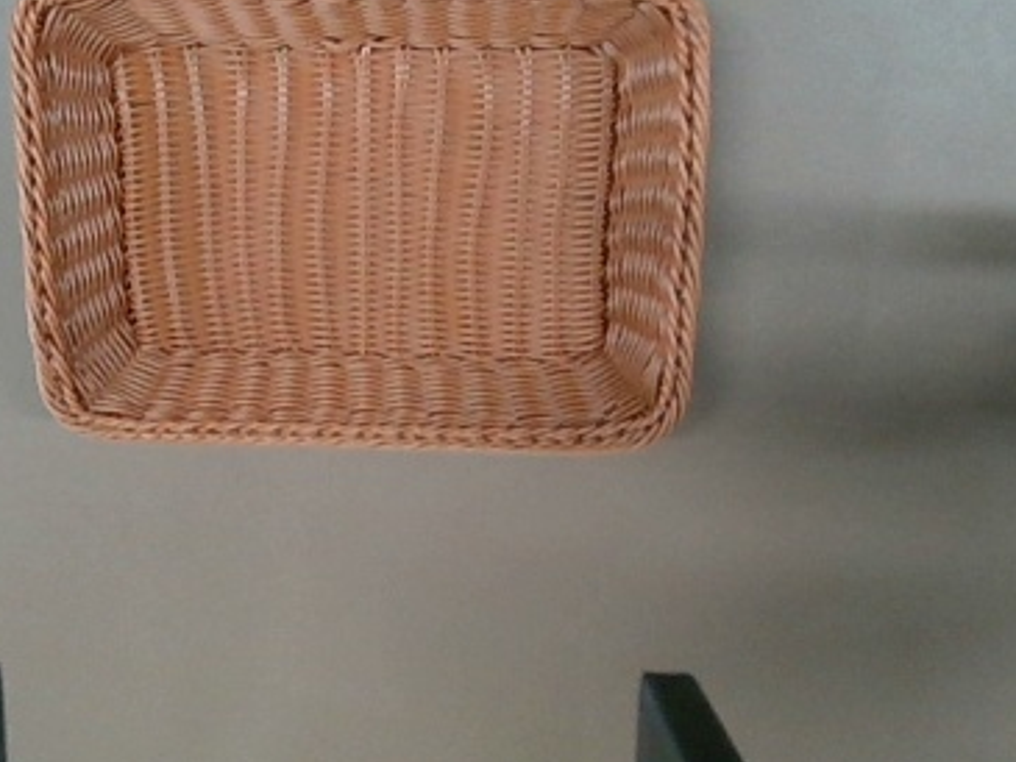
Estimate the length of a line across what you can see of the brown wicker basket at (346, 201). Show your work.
Actual span ≈ 34.5 cm
Edges: (24, 201), (703, 210)
Span in pixels = sqrt((703 - 24)^2 + (210 - 201)^2) = 679 px
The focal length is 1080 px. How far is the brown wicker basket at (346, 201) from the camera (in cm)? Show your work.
Distance = focal length * actual span / span in pixels = 1080 * 34.5 / 679 = 54.9 cm
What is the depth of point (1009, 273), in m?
0.602
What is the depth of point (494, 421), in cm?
58.0
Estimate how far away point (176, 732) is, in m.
0.687
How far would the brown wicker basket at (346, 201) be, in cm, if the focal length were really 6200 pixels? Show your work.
Distance = focal length * actual span / span in pixels = 6200 * 34.5 / 679 = 315.0 cm
